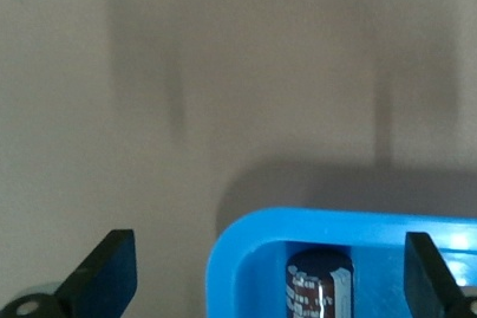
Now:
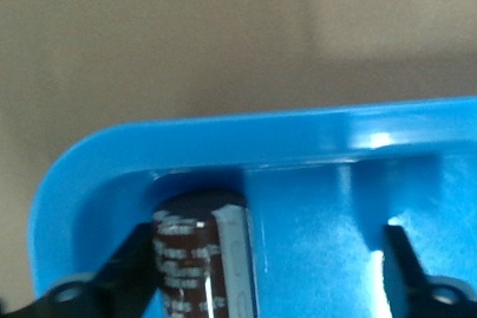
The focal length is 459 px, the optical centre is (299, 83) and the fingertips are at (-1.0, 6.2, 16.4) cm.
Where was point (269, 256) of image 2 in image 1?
[367, 310]
